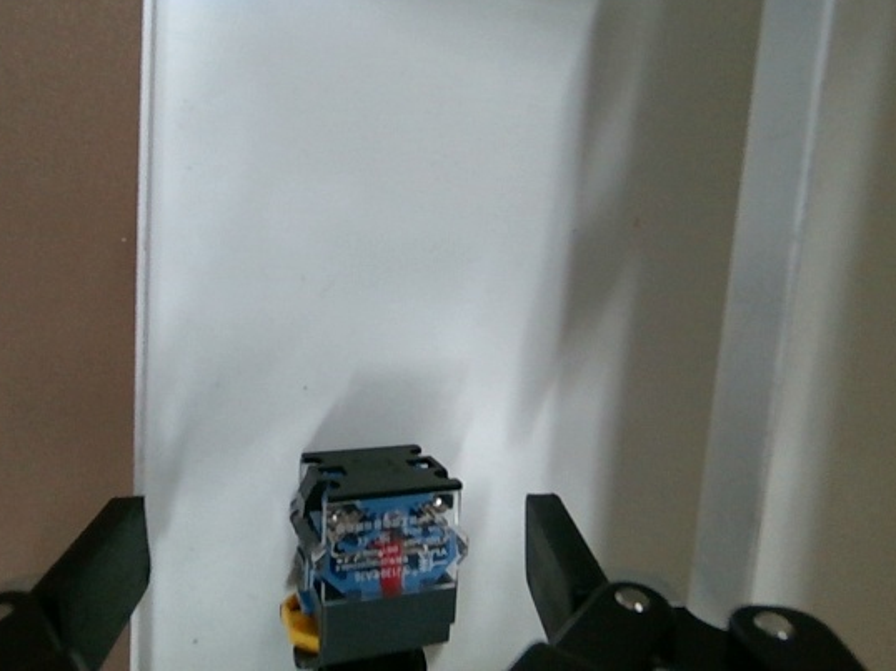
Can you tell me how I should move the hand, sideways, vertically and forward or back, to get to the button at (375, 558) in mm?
right by 10, down by 2, back by 20

